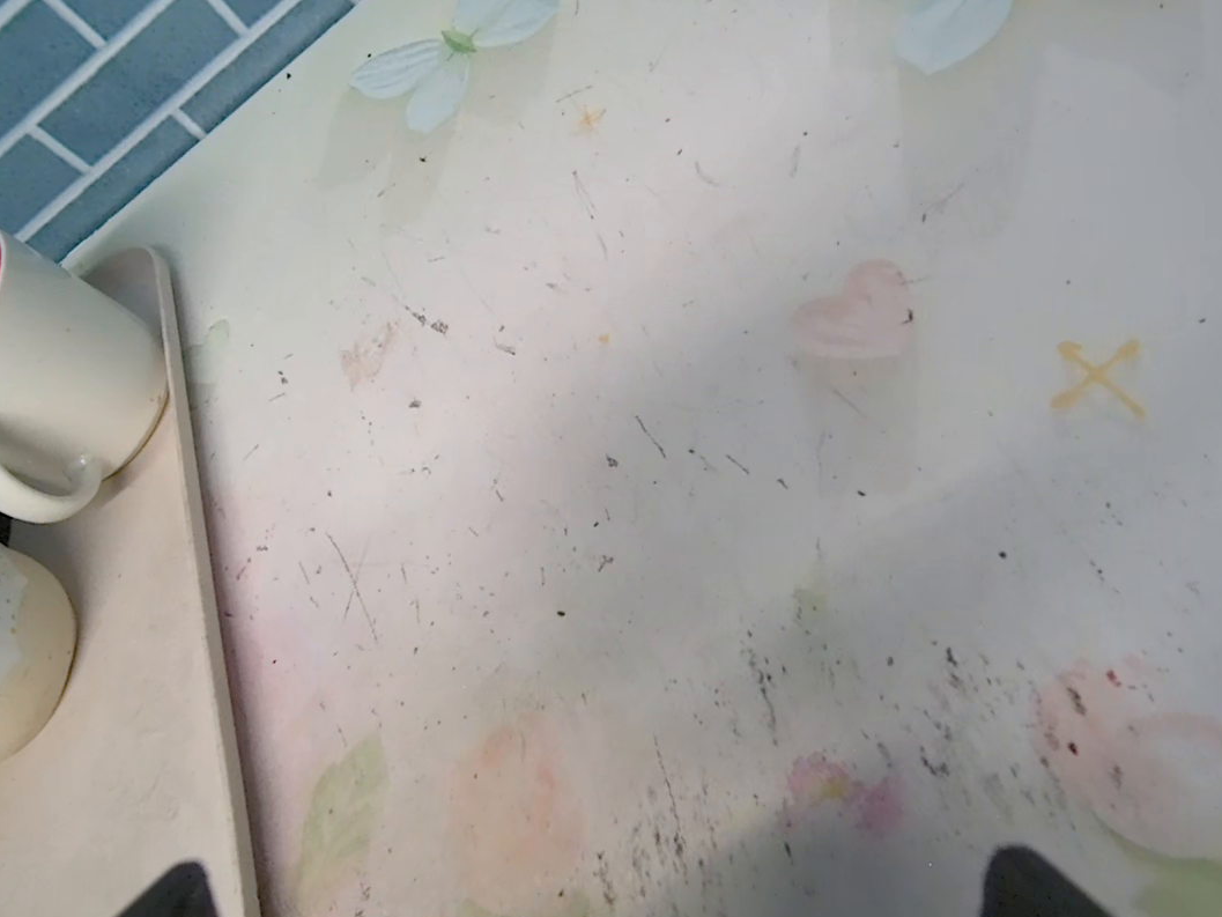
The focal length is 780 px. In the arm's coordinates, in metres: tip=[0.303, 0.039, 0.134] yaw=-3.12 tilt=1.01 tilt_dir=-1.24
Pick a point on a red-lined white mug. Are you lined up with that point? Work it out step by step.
Red-lined white mug: at (12, 365)
Spot straight below the gripper: (801, 881)
Gap right in the picture ≈ -0.266 m
Gap up in the picture ≈ 0.170 m
Picture right, in the arm's axes = (cos(yaw), sin(yaw)) = (cos(-3.12), sin(-3.12)) = (-1.000, -0.022)
Picture up, in the arm's axes = (-sin(yaw), cos(yaw)) = (0.022, -1.000)
Move = gap right × picture right + gap up × picture up = -0.266 × (-1.000, -0.022) + 0.170 × (0.022, -1.000) = (0.270, -0.164) m
Target = tip + move = (0.303, 0.039) + (0.270, -0.164) = (0.573, -0.125) m
Length of the move = √(0.270² + (-0.164)²) = 0.316 m
Lined up (within 0.02 m)? 0.316 ≥ 0.02, so no
